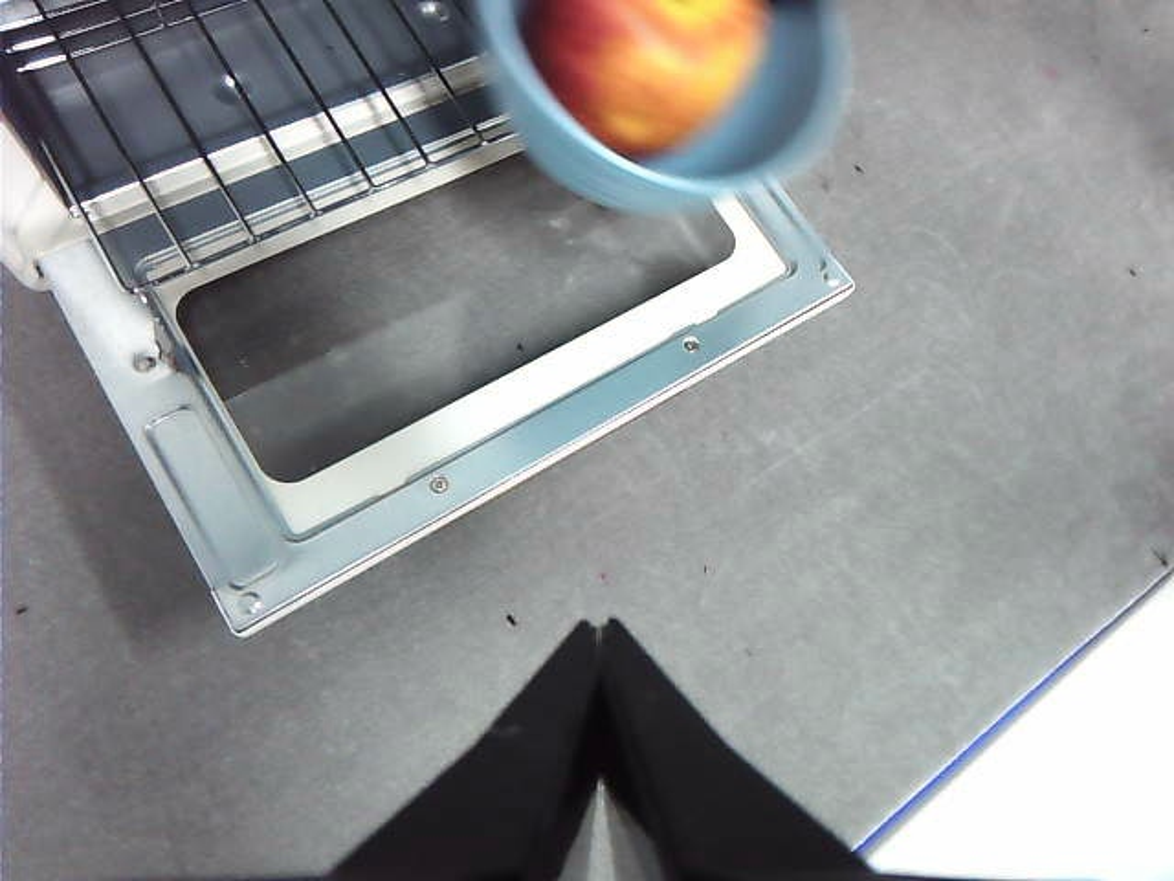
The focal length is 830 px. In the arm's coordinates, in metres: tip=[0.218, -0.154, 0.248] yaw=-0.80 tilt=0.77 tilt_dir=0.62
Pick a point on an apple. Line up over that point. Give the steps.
Apple: at (646, 72)
Spot straight below the gripper: (520, 742)
Offset right in the picture ≈ 0.026 m
Offset up in the picture ≈ 0.195 m
Picture right, in the arm's axes = (cos(yaw), sin(yaw)) = (cos(-0.80), sin(-0.80)) = (0.697, -0.717)
Picture up, in the arm's axes = (-sin(yaw), cos(yaw)) = (0.717, 0.697)
Move = offset right × picture right + offset up × picture up = 0.026 × (0.697, -0.717) + 0.195 × (0.717, 0.697) = (0.158, 0.117) m
New position = tip + move = (0.218, -0.154) + (0.158, 0.117) = (0.376, -0.037) m
Distance to move = √(0.158² + 0.117²) = 0.197 m
Lined up already (within 0.02 m)? 0.197 ≥ 0.02, so no
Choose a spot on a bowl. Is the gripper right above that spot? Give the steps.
Bowl: at (780, 120)
Spot straight below the gripper: (520, 742)
Offset right in the picture ≈ 0.077 m
Offset up in the picture ≈ 0.197 m
Picture right, in the arm's axes = (cos(yaw), sin(yaw)) = (cos(-0.80), sin(-0.80)) = (0.697, -0.717)
Picture up, in the arm's axes = (-sin(yaw), cos(yaw)) = (0.717, 0.697)
Move = offset right × picture right + offset up × picture up = 0.077 × (0.697, -0.717) + 0.197 × (0.717, 0.697) = (0.195, 0.082) m
New position = tip + move = (0.218, -0.154) + (0.195, 0.082) = (0.413, -0.072) m
Distance to move = √(0.195² + 0.082²) = 0.212 m
Lined up (within 0.02 m)? 0.212 ≥ 0.02, so no
